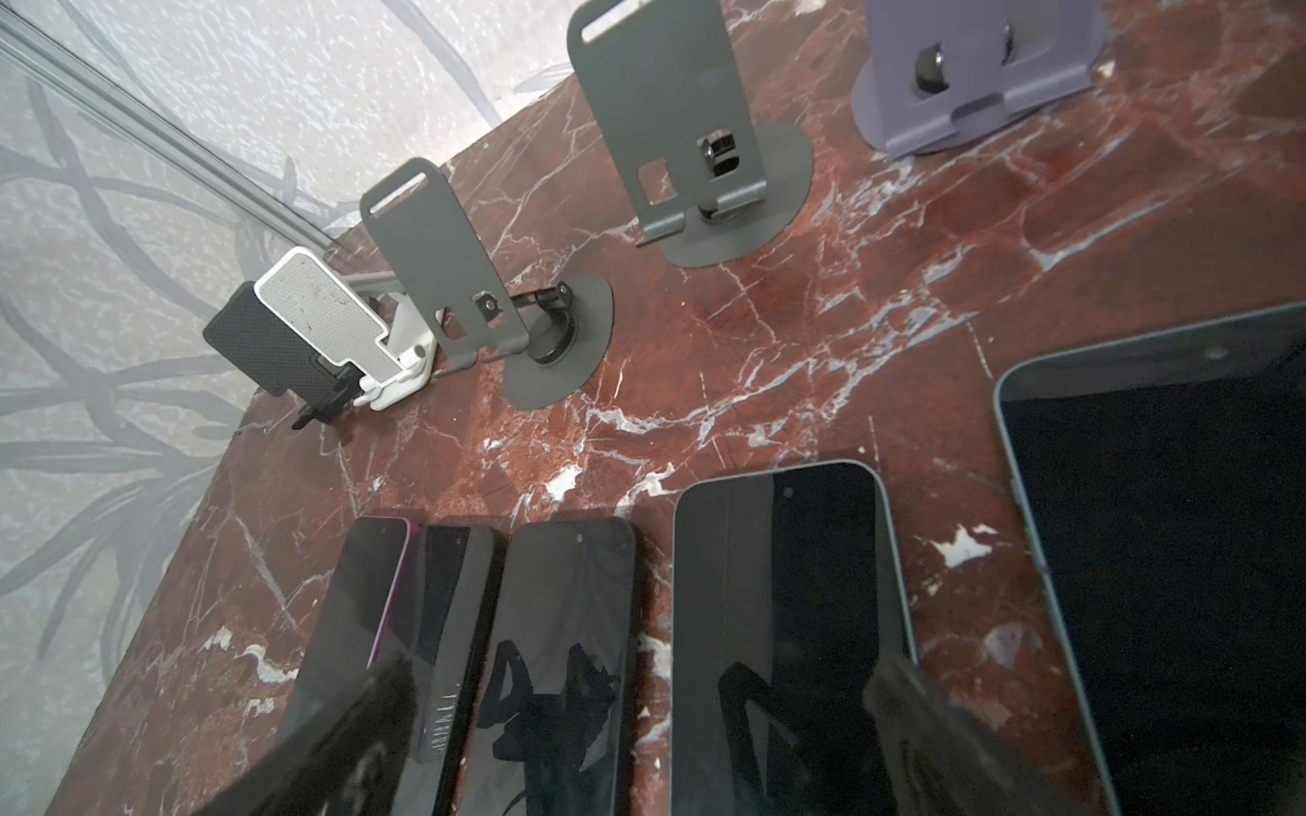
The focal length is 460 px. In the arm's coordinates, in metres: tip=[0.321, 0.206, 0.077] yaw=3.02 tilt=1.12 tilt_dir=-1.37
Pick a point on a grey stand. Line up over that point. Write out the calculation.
Grey stand: at (973, 63)
Going straight down, the gripper lands at: (743, 686)
Error right in the picture ≈ 0.116 m
Error up in the picture ≈ 0.168 m
Picture right, in the arm's axes = (cos(yaw), sin(yaw)) = (cos(3.02), sin(3.02)) = (-0.993, 0.121)
Picture up, in the arm's axes = (-sin(yaw), cos(yaw)) = (-0.121, -0.993)
Move = error right × picture right + error up × picture up = 0.116 × (-0.993, 0.121) + 0.168 × (-0.121, -0.993) = (-0.136, -0.153) m
Target = tip + move = (0.321, 0.206) + (-0.136, -0.153) = (0.185, 0.053) m
Distance to move = √((-0.136)² + (-0.153)²) = 0.205 m
Lined up to begin with (within 0.02 m)? 0.205 ≥ 0.02, so no
